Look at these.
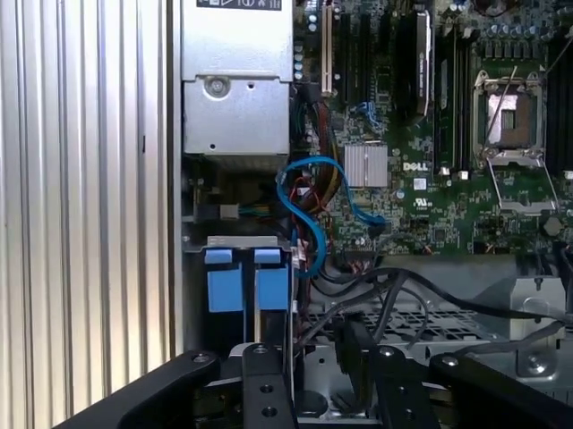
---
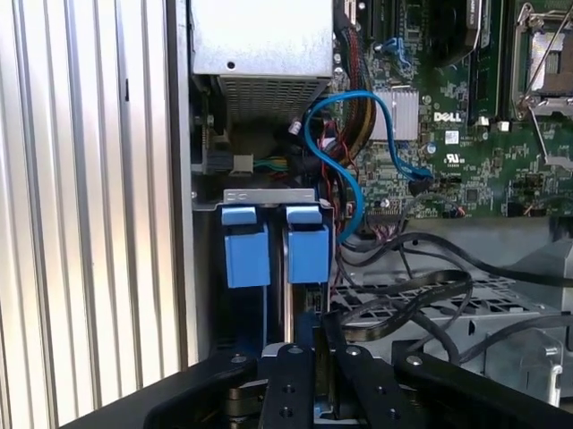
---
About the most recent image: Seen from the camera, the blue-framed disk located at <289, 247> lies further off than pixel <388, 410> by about 9.7 cm.
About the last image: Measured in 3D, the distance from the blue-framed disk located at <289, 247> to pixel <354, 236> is 16.1 cm.
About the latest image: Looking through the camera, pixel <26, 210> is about 29.3 cm away.
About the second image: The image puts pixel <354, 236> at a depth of 32.4 cm.
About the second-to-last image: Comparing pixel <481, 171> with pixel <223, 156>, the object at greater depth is pixel <481, 171>.
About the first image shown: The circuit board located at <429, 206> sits 37.1 cm from the camera.
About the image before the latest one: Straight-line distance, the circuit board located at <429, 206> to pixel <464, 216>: 4.0 cm.
